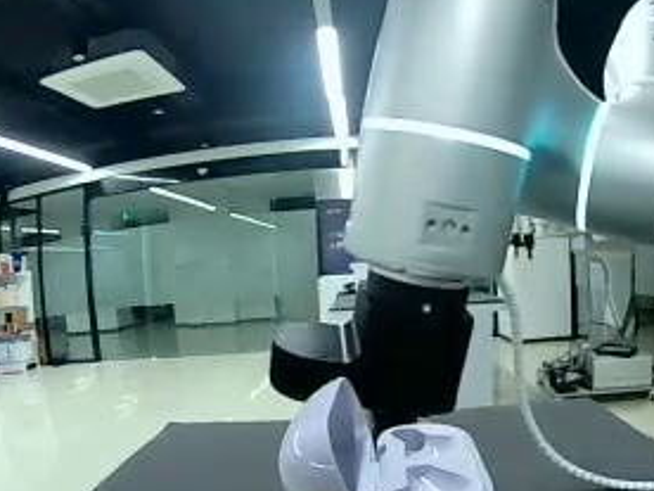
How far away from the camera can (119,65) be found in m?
3.132

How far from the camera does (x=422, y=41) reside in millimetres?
233

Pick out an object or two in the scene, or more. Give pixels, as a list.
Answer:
- case (404, 485)

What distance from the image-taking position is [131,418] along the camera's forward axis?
9.974ft

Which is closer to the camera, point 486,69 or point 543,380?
point 486,69

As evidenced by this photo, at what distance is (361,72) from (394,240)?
411.1 centimetres

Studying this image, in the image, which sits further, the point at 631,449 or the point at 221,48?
the point at 221,48

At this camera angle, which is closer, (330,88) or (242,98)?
(330,88)

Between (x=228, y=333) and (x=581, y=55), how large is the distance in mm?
4212

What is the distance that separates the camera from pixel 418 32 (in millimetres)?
235

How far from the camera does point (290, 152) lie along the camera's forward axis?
5354 millimetres

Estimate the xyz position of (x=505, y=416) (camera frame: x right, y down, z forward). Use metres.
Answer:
(0.248, 0.239, 0.640)

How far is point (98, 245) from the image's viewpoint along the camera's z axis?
217.93 inches

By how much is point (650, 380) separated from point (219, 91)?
160.63 inches

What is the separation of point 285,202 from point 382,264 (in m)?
5.076

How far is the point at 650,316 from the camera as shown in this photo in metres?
3.228

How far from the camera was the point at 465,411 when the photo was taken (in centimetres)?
69.3

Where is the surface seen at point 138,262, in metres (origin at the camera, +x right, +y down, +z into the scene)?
(-2.161, 0.110, 5.434)
